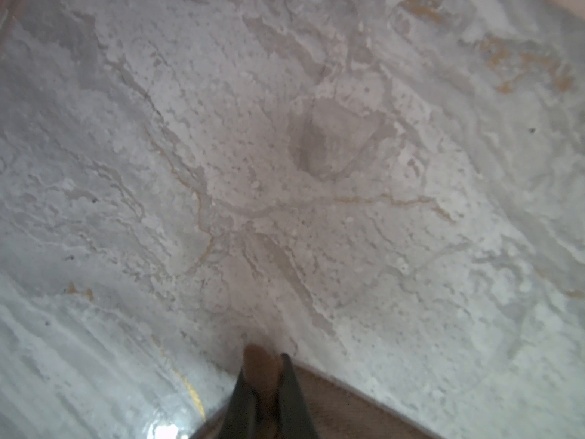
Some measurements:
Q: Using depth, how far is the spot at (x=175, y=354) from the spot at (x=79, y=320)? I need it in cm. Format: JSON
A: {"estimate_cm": 4.0}
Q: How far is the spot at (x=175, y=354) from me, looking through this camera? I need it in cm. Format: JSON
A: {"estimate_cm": 9.3}
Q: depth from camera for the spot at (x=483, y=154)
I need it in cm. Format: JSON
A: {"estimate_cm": 10.7}
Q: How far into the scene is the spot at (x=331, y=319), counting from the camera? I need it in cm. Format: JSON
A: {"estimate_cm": 10.0}
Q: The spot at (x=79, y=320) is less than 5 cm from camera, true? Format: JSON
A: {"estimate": false}
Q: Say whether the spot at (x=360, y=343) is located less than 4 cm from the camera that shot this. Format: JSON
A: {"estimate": false}
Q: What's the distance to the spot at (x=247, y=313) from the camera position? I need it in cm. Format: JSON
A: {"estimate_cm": 9.6}
